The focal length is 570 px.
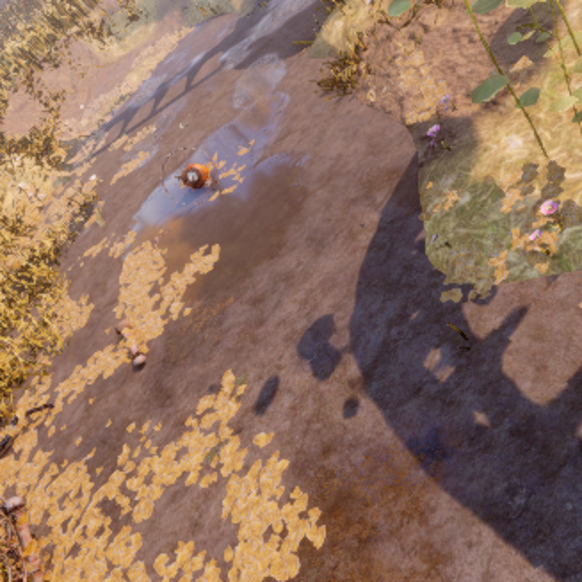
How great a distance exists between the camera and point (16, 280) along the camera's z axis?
43.7 ft

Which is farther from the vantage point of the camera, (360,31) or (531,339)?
(360,31)

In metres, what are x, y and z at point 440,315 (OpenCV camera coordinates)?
(1.46, 0.23, 5.39)

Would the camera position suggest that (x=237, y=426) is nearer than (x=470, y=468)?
No

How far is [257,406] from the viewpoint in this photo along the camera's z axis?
6337mm

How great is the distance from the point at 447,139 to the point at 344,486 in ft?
13.7

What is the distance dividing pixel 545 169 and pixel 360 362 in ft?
8.77

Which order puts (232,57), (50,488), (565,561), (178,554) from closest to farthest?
(565,561)
(178,554)
(50,488)
(232,57)

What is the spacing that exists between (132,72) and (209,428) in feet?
52.2

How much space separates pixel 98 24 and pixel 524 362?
2269 centimetres

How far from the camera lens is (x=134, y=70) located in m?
19.2

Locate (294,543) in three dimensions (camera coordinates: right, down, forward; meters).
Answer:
(0.07, 2.11, 5.06)

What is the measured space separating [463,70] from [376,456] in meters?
5.22

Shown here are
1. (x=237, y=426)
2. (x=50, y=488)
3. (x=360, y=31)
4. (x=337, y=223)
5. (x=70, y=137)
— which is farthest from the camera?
(x=70, y=137)

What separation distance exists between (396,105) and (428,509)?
18.6 feet

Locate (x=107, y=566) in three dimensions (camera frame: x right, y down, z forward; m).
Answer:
(-1.81, 2.78, 6.42)

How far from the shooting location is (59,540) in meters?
7.21

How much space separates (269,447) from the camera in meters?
5.89

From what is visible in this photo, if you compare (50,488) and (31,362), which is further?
(31,362)

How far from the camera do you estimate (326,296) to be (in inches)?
261

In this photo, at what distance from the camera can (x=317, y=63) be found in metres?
10.8

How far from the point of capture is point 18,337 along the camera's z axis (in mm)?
11712

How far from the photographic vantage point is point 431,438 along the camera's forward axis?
15.6 ft
